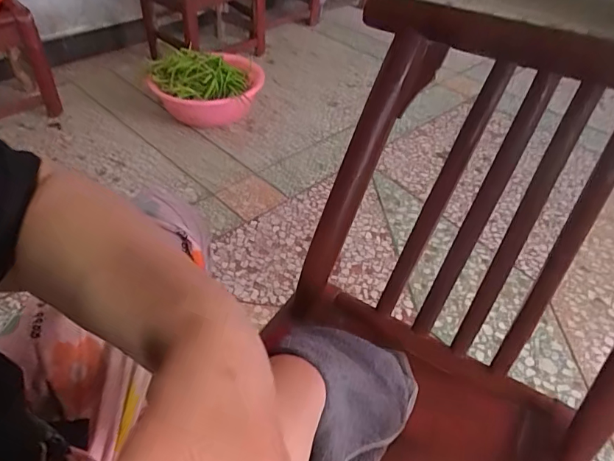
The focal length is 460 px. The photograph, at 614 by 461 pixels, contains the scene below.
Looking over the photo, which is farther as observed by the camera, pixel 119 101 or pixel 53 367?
pixel 119 101

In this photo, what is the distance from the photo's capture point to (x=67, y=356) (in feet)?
1.402

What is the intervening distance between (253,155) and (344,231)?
0.864 metres

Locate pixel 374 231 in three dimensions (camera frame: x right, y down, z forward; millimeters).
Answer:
(174, 3, 1195)

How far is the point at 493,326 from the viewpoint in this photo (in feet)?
3.328

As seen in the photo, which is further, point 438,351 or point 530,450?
point 438,351

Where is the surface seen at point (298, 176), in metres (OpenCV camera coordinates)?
(-0.024, -0.154, 1.322)

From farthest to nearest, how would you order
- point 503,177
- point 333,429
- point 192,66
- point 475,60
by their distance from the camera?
1. point 475,60
2. point 192,66
3. point 503,177
4. point 333,429

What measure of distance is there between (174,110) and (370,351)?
3.955 feet

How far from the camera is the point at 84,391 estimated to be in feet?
1.416

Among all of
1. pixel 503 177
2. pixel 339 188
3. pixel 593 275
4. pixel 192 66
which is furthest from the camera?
pixel 192 66

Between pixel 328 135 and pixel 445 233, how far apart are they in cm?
51.3

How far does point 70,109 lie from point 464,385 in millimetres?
1468

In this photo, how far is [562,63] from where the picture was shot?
51.1 cm

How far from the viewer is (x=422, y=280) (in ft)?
3.579

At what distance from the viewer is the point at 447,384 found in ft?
1.798

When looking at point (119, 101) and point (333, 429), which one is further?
point (119, 101)

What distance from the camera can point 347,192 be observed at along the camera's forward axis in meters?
0.519

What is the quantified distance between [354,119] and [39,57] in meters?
0.970

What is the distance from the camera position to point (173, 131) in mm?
1428

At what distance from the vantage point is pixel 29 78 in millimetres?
1543

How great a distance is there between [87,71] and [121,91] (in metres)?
0.208

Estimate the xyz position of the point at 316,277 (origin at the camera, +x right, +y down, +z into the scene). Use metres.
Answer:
(0.012, 0.061, 0.603)
